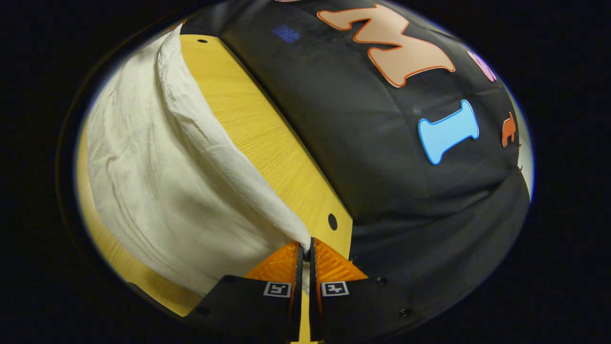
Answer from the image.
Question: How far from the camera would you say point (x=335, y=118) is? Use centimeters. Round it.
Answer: It's roughly 41 centimeters from the lens.

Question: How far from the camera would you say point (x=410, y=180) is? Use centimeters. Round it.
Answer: It's roughly 45 centimeters from the lens.

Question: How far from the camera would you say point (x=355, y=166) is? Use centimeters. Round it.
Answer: It's roughly 47 centimeters from the lens.

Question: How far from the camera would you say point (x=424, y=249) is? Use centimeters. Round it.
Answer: It's roughly 49 centimeters from the lens.

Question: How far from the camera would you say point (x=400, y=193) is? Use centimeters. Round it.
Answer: It's roughly 48 centimeters from the lens.

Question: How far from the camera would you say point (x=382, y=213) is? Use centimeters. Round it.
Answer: It's roughly 57 centimeters from the lens.

